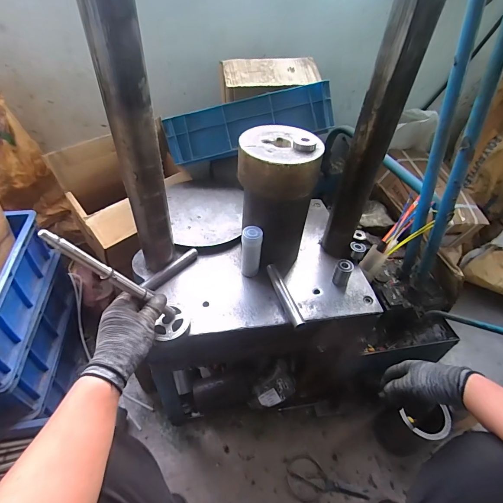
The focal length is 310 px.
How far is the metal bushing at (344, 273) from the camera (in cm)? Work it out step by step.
Endpoints: (348, 259), (336, 287)
Actual size ≈ 6.1 cm
Size in pixels = √((348 - 336)² + (287 - 259)²) = 30 px
Depth = focal length × actual size / size in pixels = 310 × 6.1 / 30 = 63.0 cm
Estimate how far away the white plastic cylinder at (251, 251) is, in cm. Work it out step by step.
Endpoints: (251, 225), (251, 277)
Actual size ≈ 10.4 cm
Size in pixels = 277 - 225 = 52 px
Depth = focal length × actual size / size in pixels = 310 × 10.4 / 52 = 62.0 cm
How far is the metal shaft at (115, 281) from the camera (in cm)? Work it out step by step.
Endpoints: (40, 230), (175, 317)
Actual size ≈ 22.9 cm
Size in pixels = √((175 - 40)² + (317 - 230)²) = 161 px
Depth = focal length × actual size / size in pixels = 310 × 22.9 / 161 = 44.1 cm
